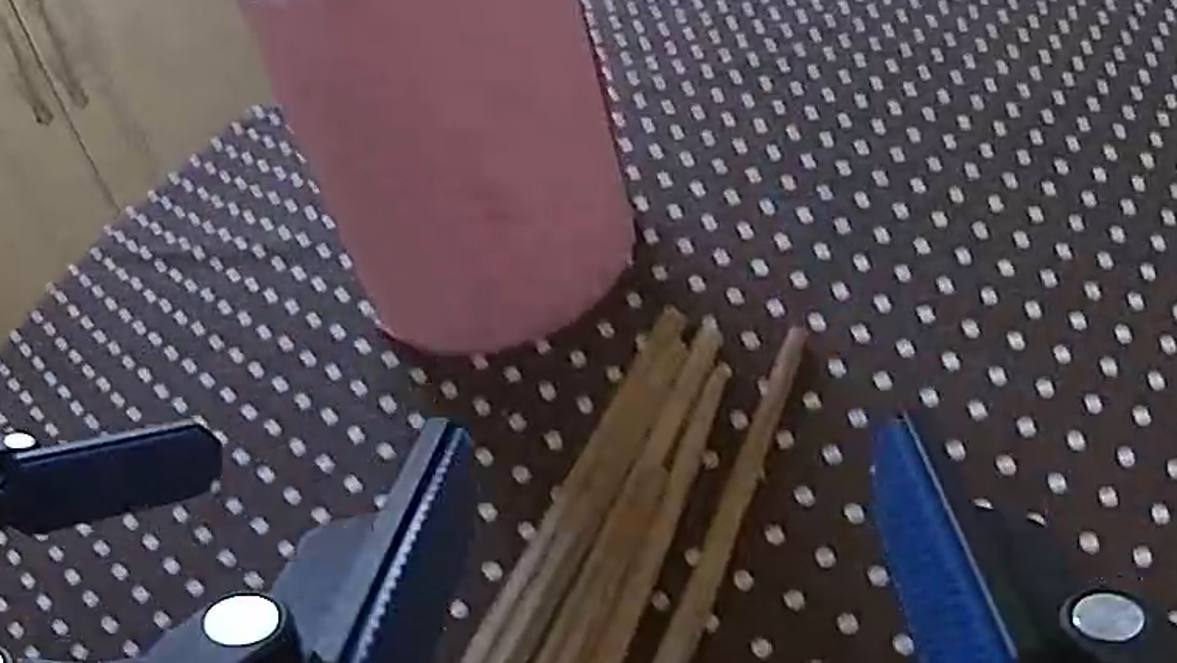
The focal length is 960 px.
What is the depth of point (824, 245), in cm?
25.8
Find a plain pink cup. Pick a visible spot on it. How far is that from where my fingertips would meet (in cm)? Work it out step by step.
Where the fingertips would meet: at (682, 456), depth ≈ 12.9 cm
Plain pink cup: at (433, 72), depth ≈ 20.5 cm
Ahead = object depth - fingertip depth = 20.5 - 12.9 = 7.6 cm
Right of the fingertips ≈ -5.4 cm
Down from the fingertips ≈ -6.3 cm
Straight-line distance = sqrt(ahead^2 + right^2 + down^2) = sqrt(7.6^2 + (-5.4)^2 + (-6.3)^2) = 11.3 cm
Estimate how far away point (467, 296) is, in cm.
24.0
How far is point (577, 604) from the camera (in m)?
0.177
